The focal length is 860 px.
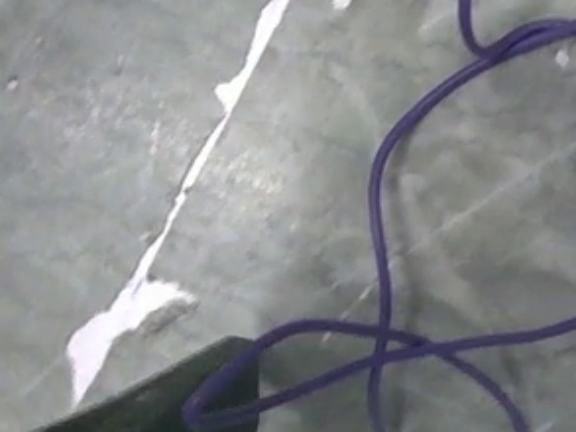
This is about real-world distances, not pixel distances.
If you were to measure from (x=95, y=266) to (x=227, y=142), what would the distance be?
0.113 feet

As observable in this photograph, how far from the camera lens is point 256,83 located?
0.15 metres

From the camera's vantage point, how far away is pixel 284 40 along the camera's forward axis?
0.477ft

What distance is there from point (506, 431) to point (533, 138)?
55 mm

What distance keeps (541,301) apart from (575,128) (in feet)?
0.10

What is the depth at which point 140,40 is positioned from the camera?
0.15 m

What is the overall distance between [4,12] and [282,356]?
0.242ft

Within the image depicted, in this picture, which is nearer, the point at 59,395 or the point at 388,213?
the point at 388,213

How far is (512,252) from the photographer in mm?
143

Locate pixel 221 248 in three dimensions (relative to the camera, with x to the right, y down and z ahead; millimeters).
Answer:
(-11, 6, 158)

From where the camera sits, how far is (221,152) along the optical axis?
0.15m

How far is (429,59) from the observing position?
0.14m

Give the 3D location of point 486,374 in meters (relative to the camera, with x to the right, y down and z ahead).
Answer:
(0.035, 0.029, 0.150)

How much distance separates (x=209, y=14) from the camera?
0.485ft

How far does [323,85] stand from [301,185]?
1.8 centimetres

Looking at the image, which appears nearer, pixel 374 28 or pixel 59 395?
pixel 374 28

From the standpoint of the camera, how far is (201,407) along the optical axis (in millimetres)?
127

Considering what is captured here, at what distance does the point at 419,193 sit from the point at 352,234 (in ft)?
0.05

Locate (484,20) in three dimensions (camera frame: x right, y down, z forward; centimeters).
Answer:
(3.1, -3.2, 13.5)

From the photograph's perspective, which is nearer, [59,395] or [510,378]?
[510,378]

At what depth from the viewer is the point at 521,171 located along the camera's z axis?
13.9 centimetres
